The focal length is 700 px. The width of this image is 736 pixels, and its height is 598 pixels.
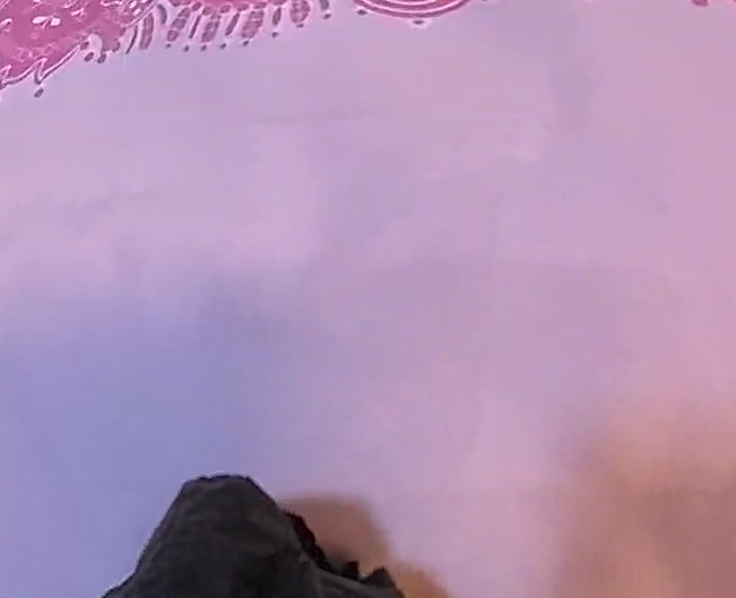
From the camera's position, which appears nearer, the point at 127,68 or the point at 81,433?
the point at 81,433

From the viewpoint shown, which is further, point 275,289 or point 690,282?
point 275,289

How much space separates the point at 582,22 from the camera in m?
0.151

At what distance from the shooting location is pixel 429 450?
12.4 cm

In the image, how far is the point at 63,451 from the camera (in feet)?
0.490

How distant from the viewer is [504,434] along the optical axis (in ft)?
0.397

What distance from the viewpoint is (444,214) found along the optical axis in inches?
5.61

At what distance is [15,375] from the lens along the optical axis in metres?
0.162

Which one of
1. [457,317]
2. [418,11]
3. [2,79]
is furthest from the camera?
[2,79]

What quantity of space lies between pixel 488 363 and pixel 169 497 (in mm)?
71

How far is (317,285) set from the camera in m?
0.145

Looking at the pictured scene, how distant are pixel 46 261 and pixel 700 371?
158 millimetres

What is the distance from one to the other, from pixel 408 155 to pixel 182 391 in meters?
0.071

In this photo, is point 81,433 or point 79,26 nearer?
point 81,433

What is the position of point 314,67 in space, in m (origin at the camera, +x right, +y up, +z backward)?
(-0.011, 0.060, -0.171)

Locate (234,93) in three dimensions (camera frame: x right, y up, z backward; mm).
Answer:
(-32, 55, -176)

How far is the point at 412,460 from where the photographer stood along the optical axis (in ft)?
0.409

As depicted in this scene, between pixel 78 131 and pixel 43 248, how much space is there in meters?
0.039

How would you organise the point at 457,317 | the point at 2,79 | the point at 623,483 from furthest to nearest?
the point at 2,79, the point at 457,317, the point at 623,483

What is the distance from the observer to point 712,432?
0.109m

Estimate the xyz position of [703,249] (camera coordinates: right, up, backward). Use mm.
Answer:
(64, 13, -122)

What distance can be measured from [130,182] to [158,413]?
0.217 feet

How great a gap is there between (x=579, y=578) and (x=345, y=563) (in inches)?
1.69
